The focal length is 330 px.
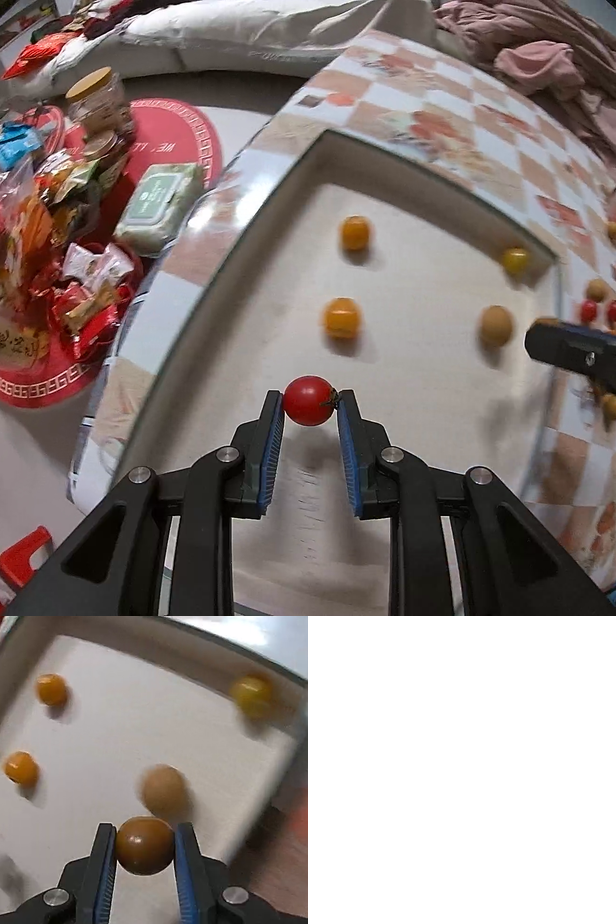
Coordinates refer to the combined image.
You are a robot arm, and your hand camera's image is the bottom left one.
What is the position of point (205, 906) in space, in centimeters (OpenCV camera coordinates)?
(1.2, 3.3, 7.4)

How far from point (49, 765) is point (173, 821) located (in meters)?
0.093

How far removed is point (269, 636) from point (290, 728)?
6.1 centimetres

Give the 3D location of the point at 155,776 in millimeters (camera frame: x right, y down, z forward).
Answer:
(1, 3, 165)

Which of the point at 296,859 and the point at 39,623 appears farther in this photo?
the point at 39,623

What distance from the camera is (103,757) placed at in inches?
7.94

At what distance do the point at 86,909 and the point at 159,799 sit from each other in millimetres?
92

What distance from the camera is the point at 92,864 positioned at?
0.092 meters

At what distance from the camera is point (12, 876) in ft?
0.683

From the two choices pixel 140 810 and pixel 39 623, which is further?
pixel 39 623

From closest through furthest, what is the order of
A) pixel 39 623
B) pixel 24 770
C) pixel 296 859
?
pixel 296 859 → pixel 24 770 → pixel 39 623

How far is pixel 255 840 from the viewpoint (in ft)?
0.553

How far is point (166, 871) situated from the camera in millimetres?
176

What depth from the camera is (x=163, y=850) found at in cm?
11.2

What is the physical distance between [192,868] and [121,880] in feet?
0.341

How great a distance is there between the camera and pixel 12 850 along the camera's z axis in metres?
0.212

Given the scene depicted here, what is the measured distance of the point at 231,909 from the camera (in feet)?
0.240

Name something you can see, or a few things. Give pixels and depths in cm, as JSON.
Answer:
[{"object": "brown-green tomato", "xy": [144, 844], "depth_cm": 11.0}]
